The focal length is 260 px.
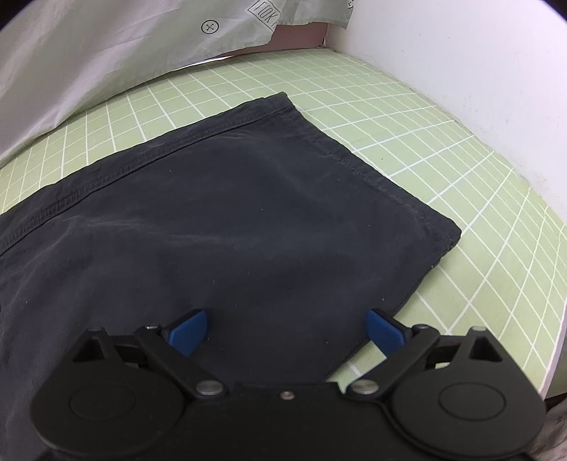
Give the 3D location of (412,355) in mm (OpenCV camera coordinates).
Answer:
(36, 33, 68)

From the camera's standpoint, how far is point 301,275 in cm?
17.0

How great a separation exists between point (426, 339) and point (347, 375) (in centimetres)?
8.2

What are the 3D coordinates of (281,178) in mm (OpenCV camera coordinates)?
(-7, -56, 213)

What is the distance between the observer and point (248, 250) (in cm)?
17.3

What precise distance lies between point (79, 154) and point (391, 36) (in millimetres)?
564

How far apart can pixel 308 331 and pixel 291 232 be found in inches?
2.78

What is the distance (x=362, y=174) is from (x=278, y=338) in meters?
0.158

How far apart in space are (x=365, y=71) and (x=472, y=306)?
47.0 cm

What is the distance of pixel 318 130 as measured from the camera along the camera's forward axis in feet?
0.835

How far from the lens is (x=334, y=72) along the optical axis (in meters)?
0.398

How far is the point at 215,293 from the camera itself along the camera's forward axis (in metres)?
0.156

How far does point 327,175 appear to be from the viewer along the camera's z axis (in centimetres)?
22.2

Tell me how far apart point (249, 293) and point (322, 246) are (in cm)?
6.1

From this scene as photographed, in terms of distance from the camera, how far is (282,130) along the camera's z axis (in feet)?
0.824

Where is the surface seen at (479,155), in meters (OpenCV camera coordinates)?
(0.293, -0.139, 0.312)

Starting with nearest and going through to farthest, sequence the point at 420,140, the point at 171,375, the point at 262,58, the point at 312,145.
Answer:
the point at 171,375 → the point at 312,145 → the point at 420,140 → the point at 262,58

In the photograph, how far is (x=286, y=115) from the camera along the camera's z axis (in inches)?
10.24

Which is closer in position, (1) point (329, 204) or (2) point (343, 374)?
(2) point (343, 374)

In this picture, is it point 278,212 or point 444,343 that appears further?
point 278,212

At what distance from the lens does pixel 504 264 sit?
20.2cm

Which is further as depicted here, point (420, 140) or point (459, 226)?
point (420, 140)

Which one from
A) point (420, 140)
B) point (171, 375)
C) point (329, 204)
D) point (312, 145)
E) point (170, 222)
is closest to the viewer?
point (171, 375)
